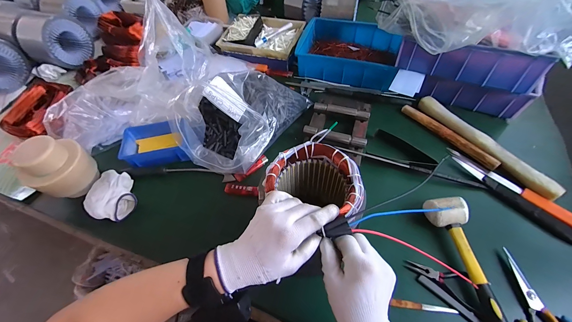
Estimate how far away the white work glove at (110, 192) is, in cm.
52.6
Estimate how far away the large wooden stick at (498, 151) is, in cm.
56.1
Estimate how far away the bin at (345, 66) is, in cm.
73.9
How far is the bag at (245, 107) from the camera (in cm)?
58.4
